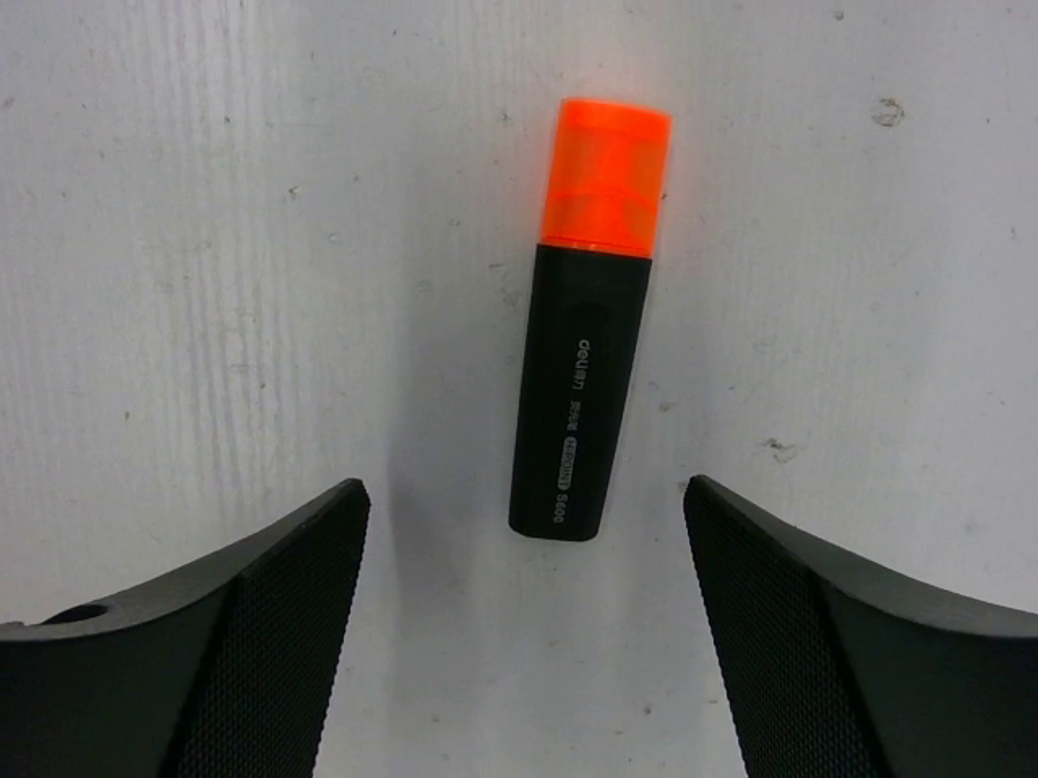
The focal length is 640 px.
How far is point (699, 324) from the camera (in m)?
0.166
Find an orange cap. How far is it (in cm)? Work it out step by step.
Pixel: (610, 145)
Edge pixels: (595, 250), (618, 104)
Apparent span = √((618 - 595)² + (250 - 104)²) = 148 px
Physical span ≈ 3.2 cm
Depth = focal length · physical span / apparent span = 640 · 3.2 / 148 = 13.8 cm
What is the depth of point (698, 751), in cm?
19.6
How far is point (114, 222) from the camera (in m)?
0.148
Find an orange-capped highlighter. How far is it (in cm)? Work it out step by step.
Pixel: (592, 266)
Edge pixels: (549, 537), (617, 103)
Apparent span = √((617 - 549)² + (537 - 103)²) = 439 px
Physical span ≈ 10.4 cm
Depth = focal length · physical span / apparent span = 640 · 10.4 / 439 = 15.2 cm
